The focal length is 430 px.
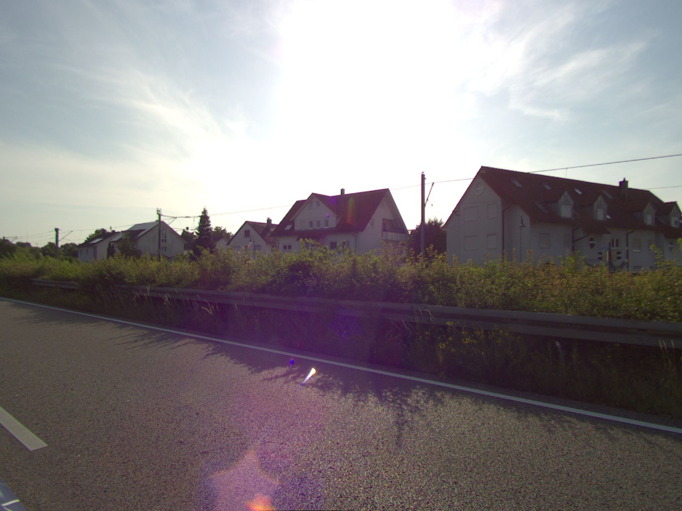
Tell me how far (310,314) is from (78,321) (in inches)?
258

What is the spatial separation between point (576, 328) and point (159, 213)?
45.0 m

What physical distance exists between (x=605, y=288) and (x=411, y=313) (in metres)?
2.72

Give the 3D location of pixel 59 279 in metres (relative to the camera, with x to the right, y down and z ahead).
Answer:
(-10.56, 0.90, 15.31)

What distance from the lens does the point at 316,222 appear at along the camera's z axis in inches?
2135

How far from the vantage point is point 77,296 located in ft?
42.6

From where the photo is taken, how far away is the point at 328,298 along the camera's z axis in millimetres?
7468

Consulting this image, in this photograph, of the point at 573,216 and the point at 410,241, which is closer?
the point at 573,216

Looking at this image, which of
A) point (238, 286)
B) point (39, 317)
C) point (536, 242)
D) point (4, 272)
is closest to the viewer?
point (238, 286)

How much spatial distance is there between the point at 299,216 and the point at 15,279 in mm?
38763

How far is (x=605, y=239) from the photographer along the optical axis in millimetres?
43153

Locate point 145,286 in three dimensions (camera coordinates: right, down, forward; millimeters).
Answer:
(-5696, 874, 12016)

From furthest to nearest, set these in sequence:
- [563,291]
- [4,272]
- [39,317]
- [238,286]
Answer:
[4,272] → [39,317] → [238,286] → [563,291]

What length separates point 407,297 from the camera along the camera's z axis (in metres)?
6.88

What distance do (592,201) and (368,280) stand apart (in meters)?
42.7

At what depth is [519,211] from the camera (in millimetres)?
38792

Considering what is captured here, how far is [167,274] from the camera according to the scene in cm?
1200

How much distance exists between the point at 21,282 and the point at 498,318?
808 inches

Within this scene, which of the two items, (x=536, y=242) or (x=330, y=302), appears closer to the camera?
(x=330, y=302)

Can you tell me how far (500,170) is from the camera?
43416 millimetres

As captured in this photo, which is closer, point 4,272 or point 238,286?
point 238,286

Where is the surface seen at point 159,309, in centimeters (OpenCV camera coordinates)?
(-460, 134, 1050)

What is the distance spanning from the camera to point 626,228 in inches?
1731
